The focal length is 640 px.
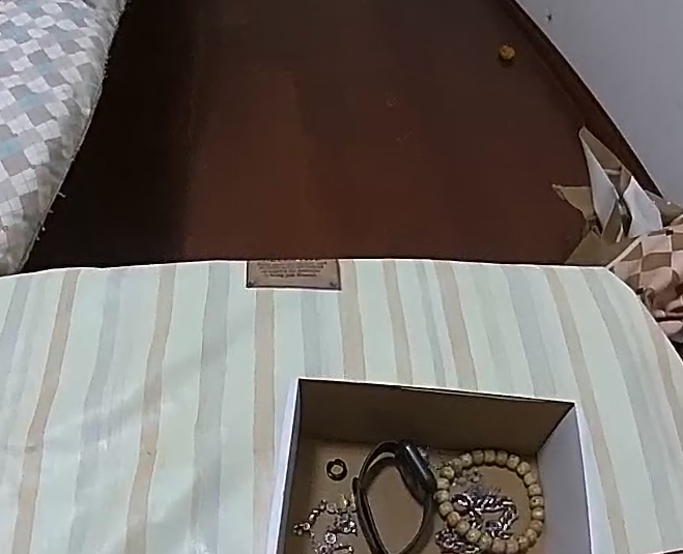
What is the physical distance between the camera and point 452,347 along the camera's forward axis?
467 mm

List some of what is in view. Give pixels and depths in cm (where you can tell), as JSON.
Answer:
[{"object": "small dark ring", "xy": [335, 469]}, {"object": "black wristband", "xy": [395, 501], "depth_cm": 38.1}, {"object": "wooden bead bracelet", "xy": [525, 492]}]

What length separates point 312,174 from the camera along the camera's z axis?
129.5cm

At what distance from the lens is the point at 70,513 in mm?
355

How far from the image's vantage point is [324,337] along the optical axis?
1.519 feet

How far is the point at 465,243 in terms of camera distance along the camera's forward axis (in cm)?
119.5

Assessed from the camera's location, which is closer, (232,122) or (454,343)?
(454,343)

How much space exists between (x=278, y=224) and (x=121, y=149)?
42.9cm

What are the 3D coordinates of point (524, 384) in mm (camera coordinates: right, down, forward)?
(136, 75, 450)

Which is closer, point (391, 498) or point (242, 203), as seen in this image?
point (391, 498)

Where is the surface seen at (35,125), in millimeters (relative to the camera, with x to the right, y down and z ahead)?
(-329, -181, 635)

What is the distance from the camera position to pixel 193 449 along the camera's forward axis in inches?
15.49

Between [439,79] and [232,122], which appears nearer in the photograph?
[232,122]

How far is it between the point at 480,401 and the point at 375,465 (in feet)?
0.28

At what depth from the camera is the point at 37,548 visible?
0.34 meters

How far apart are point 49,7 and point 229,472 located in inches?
30.25

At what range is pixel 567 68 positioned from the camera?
1.59m

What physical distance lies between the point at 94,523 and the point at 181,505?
58 millimetres
